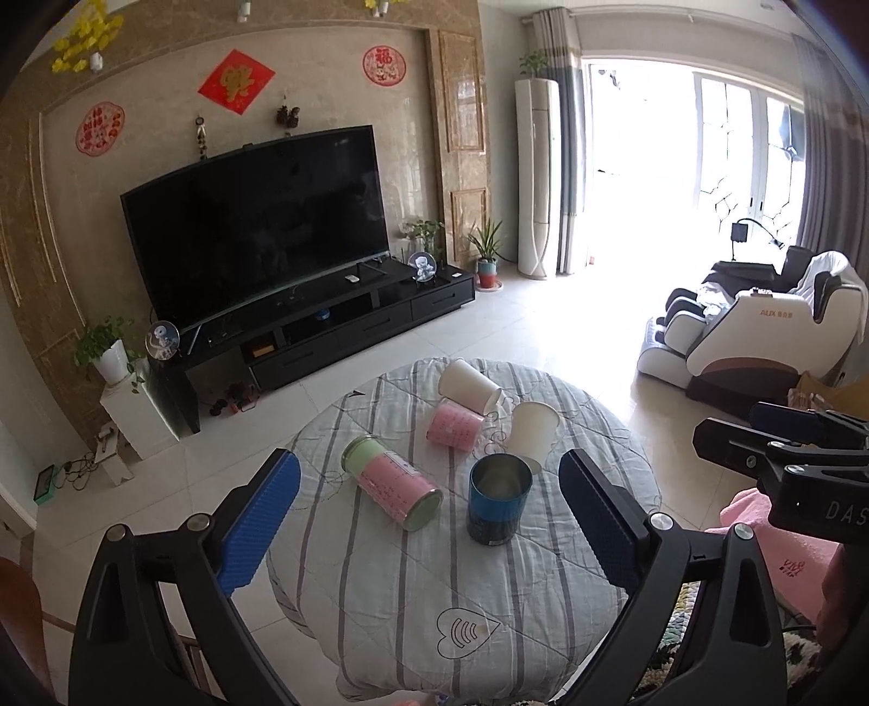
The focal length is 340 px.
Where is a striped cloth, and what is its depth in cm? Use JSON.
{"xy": [381, 597], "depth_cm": 31.3}
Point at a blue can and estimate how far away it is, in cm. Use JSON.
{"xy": [497, 507], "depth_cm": 31.3}
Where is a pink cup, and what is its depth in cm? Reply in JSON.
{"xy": [455, 427], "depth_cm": 47.0}
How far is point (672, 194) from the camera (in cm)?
229.0
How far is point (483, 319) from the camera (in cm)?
225.4
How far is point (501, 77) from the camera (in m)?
1.957
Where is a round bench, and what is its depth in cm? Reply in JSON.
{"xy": [570, 591], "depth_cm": 29.3}
